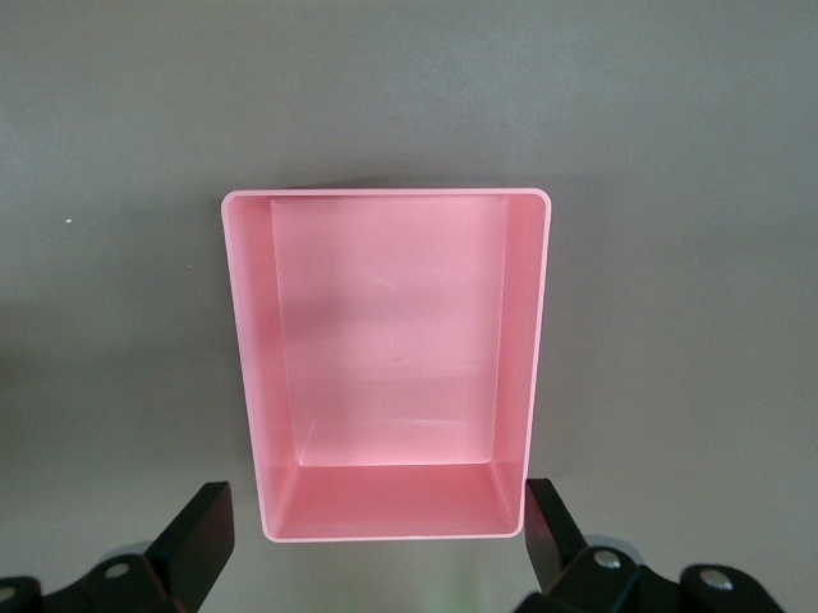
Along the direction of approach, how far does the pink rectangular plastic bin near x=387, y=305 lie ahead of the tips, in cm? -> Still 32.9 centimetres.
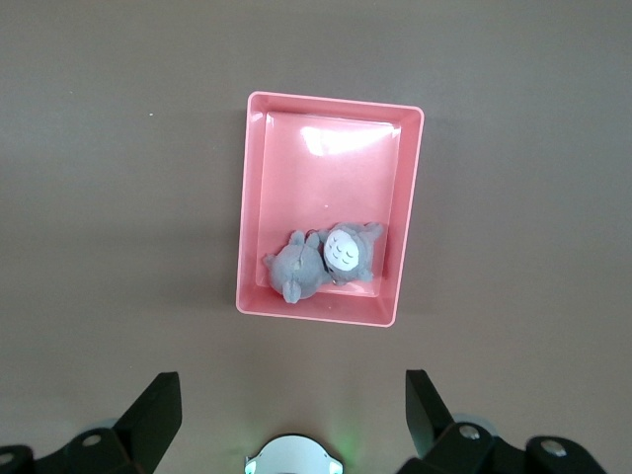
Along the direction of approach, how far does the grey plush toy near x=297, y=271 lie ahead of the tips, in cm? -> Still 43.0 centimetres.
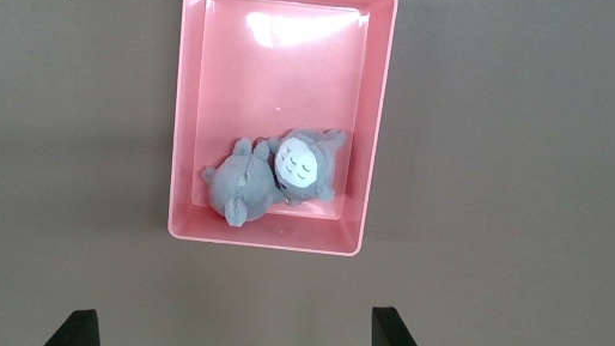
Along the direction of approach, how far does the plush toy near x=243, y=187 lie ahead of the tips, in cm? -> Still 43.0 centimetres.
